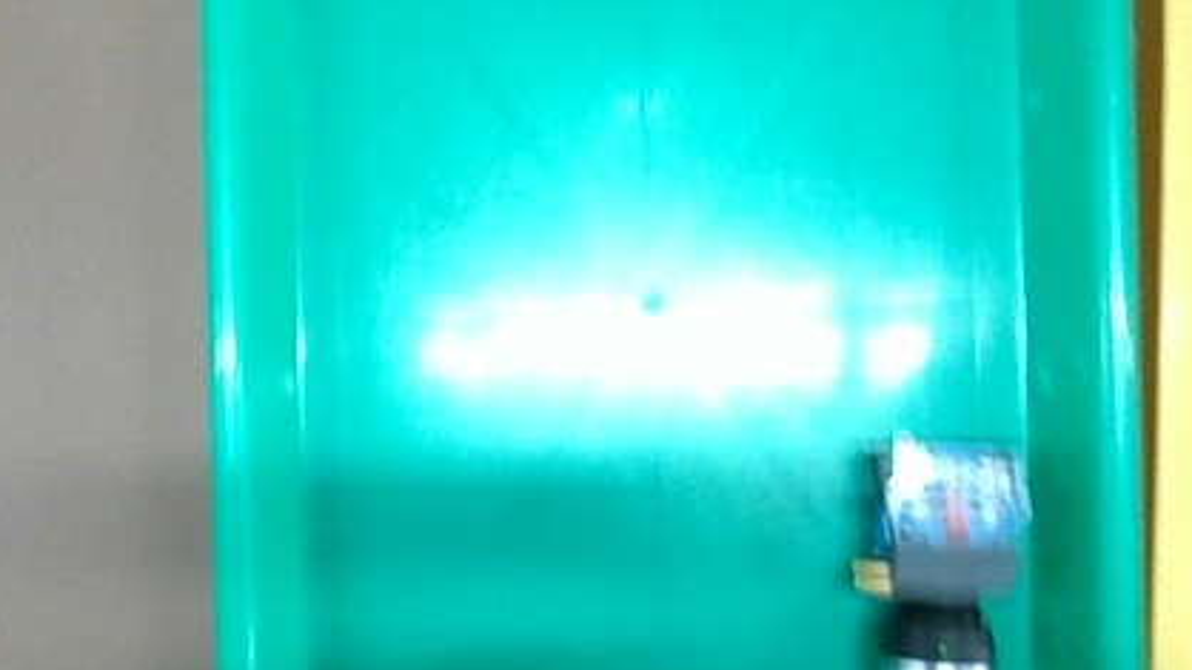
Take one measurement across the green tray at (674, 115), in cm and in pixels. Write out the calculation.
Physical size ~ 24.8 cm
Opposite edges: (213, 326), (1134, 308)
Size in pixels = sqrt((1134 - 213)**2 + (326 - 308)**2) = 921 px
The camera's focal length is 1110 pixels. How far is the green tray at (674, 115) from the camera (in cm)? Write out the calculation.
Distance = focal length * physical size / size in pixels = 1110 * 24.8 / 921 = 29.9 cm
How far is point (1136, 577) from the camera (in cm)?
28.9
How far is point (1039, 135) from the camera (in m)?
0.308
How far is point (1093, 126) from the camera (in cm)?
29.4
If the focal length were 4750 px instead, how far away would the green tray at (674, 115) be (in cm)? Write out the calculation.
Distance = focal length * physical size / size in pixels = 4750 * 24.8 / 921 = 127.9 cm
